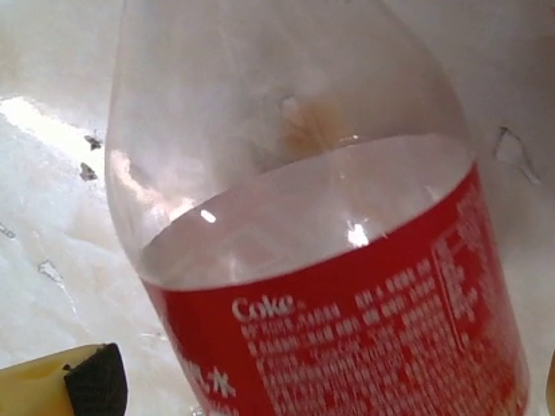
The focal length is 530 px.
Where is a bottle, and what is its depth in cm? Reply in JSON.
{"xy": [408, 388], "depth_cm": 7.7}
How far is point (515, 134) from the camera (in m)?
0.12
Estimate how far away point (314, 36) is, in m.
0.12
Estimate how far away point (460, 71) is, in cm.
12.0
